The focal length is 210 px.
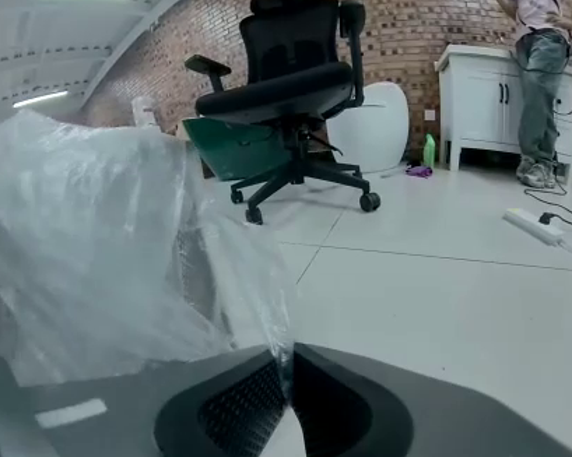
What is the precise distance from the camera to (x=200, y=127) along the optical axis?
5.521 feet

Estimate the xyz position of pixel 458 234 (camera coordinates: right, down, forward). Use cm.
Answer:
(45.7, 0.7, 46.7)

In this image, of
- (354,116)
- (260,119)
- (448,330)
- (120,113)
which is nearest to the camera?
(448,330)

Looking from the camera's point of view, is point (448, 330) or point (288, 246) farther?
point (288, 246)

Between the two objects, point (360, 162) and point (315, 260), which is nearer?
point (315, 260)

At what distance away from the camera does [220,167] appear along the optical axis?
1.850 metres

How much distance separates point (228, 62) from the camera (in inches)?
77.84

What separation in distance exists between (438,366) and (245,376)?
0.872 feet

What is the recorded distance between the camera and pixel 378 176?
46.15 inches

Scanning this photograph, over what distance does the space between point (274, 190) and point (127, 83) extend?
408.8 cm

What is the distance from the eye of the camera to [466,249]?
401mm

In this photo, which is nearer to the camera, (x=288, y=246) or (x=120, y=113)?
(x=288, y=246)

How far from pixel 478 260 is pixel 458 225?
18.8 centimetres

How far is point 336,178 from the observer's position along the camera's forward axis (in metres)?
0.747

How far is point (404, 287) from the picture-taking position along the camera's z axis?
0.339 meters

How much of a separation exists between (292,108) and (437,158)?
61.94 inches

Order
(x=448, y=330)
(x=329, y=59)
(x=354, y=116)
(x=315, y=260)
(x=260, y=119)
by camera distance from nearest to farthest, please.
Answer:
(x=448, y=330)
(x=315, y=260)
(x=260, y=119)
(x=329, y=59)
(x=354, y=116)

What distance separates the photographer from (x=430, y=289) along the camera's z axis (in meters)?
0.318

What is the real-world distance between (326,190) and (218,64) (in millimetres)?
729

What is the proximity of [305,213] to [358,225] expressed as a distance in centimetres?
22.2

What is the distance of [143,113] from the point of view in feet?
8.007

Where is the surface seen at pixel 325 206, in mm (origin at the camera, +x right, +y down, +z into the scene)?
(150, -87, 802)

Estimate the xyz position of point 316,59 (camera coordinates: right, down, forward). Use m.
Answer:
(0.136, -0.791, 0.845)
